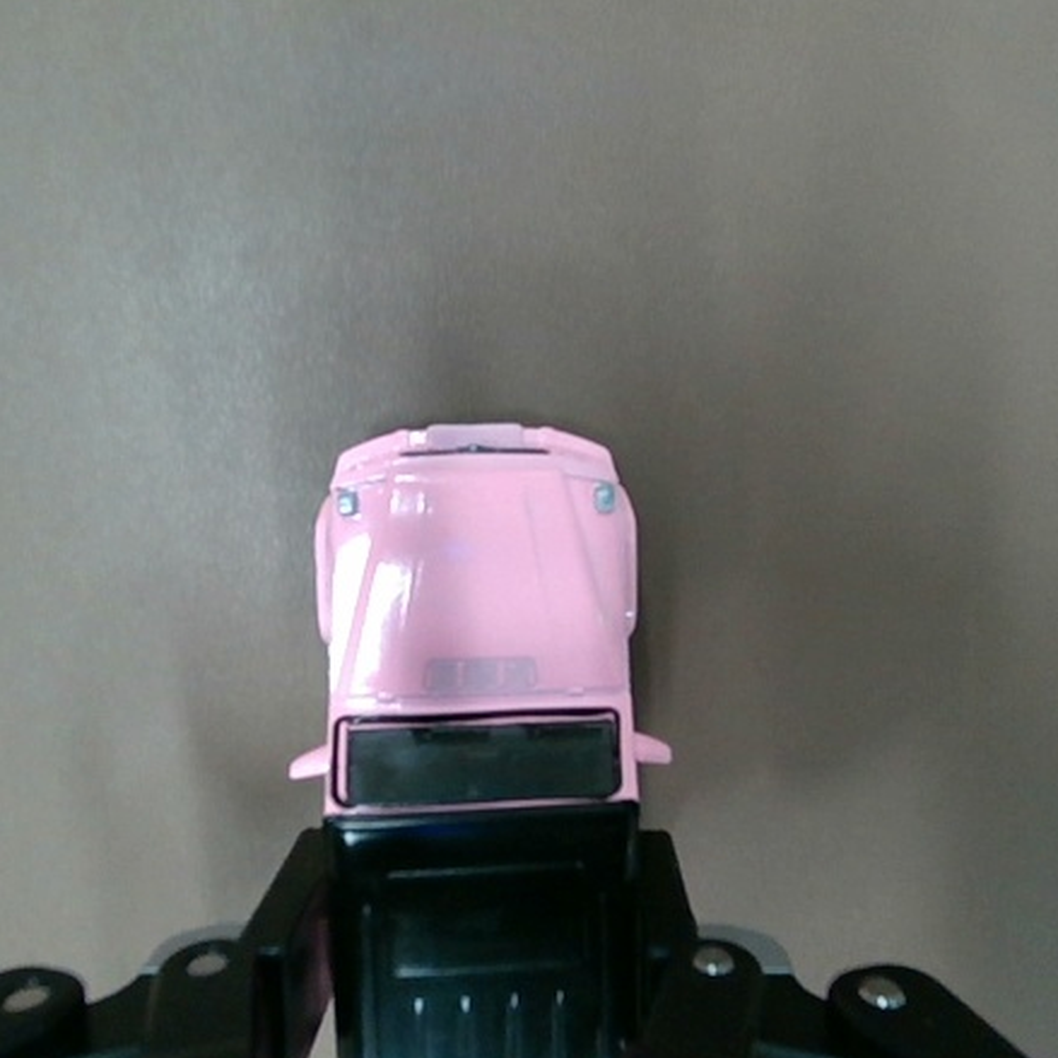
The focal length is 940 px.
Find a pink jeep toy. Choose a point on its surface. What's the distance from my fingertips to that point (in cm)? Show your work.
Where the fingertips would meet: at (483, 877), depth ≈ 16.4 cm
Pink jeep toy: at (473, 543), depth ≈ 13.8 cm
Forward = object depth - fingertip depth = 13.8 - 16.4 = -2.6 cm
Right of the fingertips ≈ 0.0 cm
Down from the fingertips ≈ -5.9 cm
Total distance = √(forward² + right² + down²) = √((-2.6)² + 0.0² + (-5.9)²) = 6.4 cm
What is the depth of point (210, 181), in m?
0.16
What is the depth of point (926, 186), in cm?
16.6
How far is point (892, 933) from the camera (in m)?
0.18
